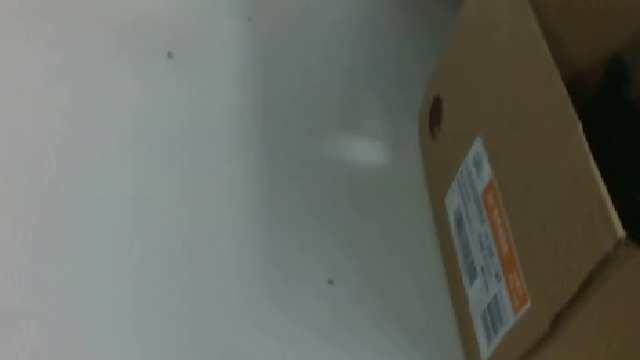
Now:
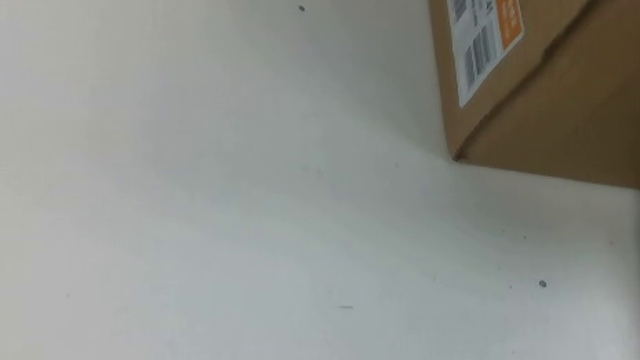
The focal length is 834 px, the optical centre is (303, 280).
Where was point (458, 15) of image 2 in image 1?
[471, 281]
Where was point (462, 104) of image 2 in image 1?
[484, 359]
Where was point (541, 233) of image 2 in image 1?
out of view
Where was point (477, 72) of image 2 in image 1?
[494, 333]
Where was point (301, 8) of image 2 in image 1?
[330, 282]
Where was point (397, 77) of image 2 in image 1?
[421, 336]
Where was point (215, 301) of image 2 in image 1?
out of view
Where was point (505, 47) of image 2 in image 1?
[516, 314]
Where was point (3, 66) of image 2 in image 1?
[70, 355]
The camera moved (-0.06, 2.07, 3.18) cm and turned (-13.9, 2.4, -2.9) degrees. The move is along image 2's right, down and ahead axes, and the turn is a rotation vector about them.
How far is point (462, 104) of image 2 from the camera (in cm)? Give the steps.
In image 1: (484, 359)
Lens distortion: small
Corrected for the turn = (484, 359) rotated by (13.9, -2.4, 2.9) degrees = (449, 164)
Parallax in y = 164 - 104 = 60 px
Pixels from centre = 164 - 280 = -116 px
Depth = (focal length × move down - pixels from centre × move ahead) / parallax = (834 × 2.07 - (-116) × 3.18) / 60 = (1726.38 - (-368.88)) / 60 = 2095.26 / 60 = 34.9 cm
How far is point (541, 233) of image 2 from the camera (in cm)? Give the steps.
In image 1: out of view, so can't triangulate
Estimated depth ≈ 36.4 cm
